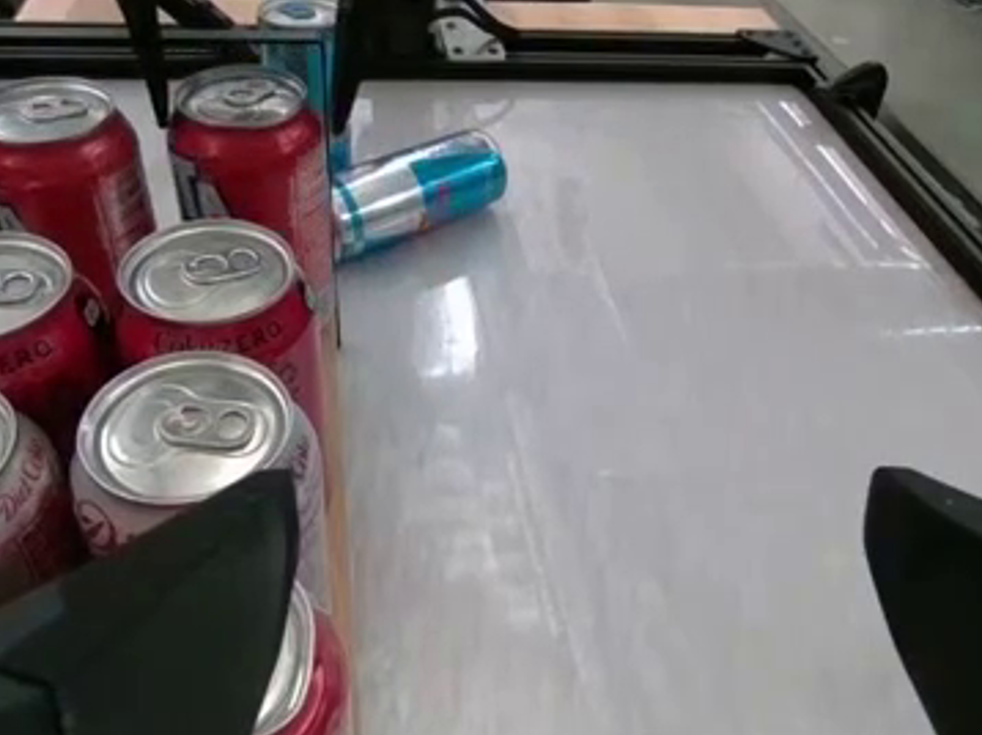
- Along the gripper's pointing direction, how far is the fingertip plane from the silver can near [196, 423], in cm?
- Looking down the gripper's axis, the fingertips are behind the silver can near [196, 423] by 11.2 cm.
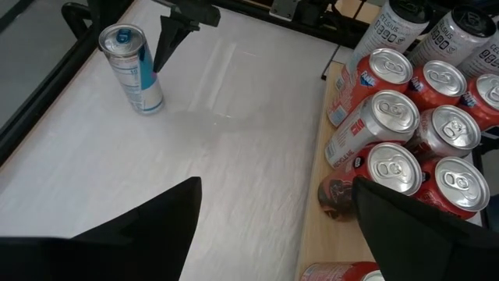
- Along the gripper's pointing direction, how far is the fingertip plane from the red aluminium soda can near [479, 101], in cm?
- Looking down the gripper's axis, the fingertips are behind the red aluminium soda can near [479, 101] by 20.2 cm.
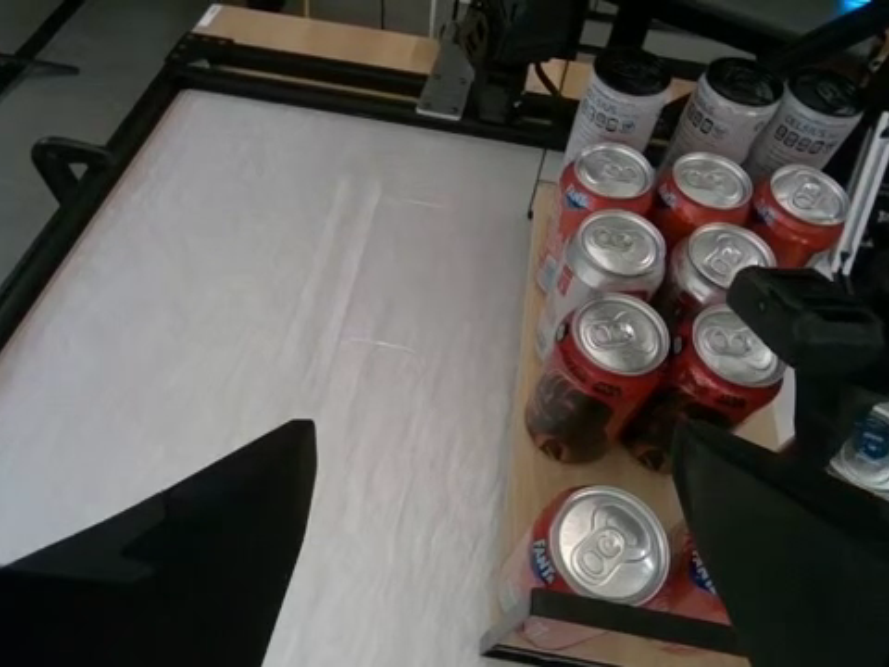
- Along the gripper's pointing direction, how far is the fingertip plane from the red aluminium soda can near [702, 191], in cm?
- Looking down the gripper's axis, the fingertips are behind the red aluminium soda can near [702, 191] by 31.7 cm.
